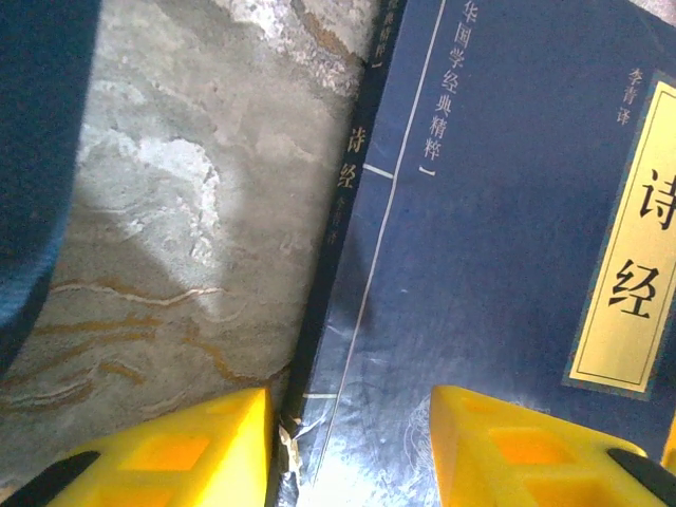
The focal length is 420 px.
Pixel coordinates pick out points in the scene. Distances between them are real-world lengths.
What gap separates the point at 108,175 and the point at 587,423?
0.479 feet

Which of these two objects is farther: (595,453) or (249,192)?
(249,192)

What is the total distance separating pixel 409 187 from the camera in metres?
0.091

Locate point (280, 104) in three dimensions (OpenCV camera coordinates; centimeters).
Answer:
(-1.3, -3.1, 8.4)

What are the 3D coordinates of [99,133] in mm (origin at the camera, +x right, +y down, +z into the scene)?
(-41, -20, 70)

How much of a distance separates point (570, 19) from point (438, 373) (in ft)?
0.312

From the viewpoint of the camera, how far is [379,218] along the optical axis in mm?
89

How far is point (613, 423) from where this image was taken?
0.132 meters

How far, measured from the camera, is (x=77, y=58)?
66mm

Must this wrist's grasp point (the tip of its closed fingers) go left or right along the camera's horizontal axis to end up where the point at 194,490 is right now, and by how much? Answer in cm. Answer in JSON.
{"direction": "left", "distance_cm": 2.1}

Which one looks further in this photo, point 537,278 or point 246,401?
point 537,278

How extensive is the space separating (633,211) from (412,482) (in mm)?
101

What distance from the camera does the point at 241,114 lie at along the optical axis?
81mm

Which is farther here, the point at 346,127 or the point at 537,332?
the point at 537,332

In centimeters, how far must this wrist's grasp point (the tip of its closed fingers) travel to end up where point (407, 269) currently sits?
3.4

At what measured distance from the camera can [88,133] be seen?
6.9cm

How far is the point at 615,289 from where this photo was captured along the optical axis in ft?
0.409

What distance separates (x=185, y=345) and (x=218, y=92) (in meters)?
0.050

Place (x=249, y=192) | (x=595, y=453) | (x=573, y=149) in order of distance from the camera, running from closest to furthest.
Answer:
(x=595, y=453), (x=249, y=192), (x=573, y=149)

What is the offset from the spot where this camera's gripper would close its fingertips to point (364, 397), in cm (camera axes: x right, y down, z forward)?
(0.4, -0.2, 0.2)

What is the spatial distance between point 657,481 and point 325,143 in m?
0.080

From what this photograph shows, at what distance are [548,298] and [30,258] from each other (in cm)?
11.9

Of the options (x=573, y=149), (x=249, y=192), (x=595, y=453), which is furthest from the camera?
(x=573, y=149)

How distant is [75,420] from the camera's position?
7.5cm

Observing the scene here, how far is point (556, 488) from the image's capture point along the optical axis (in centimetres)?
5.8

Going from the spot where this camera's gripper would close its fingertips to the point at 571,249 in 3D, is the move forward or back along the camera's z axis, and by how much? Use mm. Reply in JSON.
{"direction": "forward", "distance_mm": 23}

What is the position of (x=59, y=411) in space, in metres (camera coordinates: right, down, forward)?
(-0.051, 0.028, 0.074)
